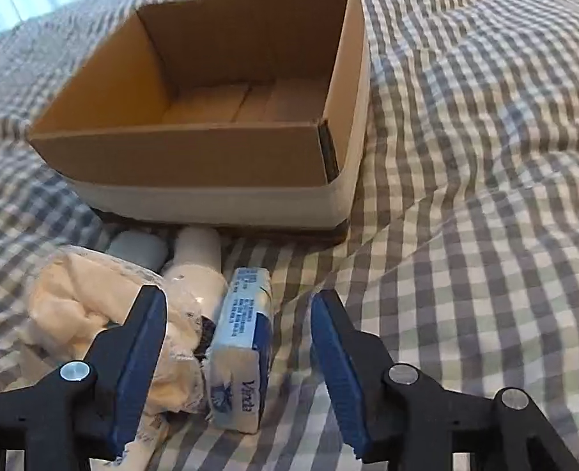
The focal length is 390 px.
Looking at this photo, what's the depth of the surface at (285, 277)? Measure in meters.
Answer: ~0.253 m.
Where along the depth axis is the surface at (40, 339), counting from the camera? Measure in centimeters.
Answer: ~16.6 cm.
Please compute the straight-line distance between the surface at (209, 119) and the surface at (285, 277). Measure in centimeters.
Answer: ~19.0 cm.
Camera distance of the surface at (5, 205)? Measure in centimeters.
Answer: ~28.4 cm.
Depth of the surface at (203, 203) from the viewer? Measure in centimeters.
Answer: ~24.9 cm.
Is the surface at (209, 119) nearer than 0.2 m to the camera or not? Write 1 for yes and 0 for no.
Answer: 0
